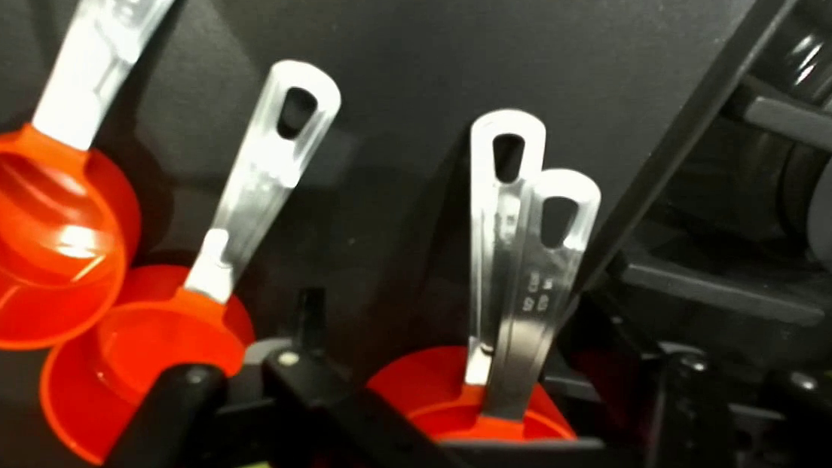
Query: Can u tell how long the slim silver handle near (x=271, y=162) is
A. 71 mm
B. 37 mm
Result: A.
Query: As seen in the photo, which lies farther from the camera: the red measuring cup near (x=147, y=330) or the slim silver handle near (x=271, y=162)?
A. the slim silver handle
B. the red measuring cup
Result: B.
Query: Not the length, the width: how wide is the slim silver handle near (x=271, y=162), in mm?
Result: 17 mm
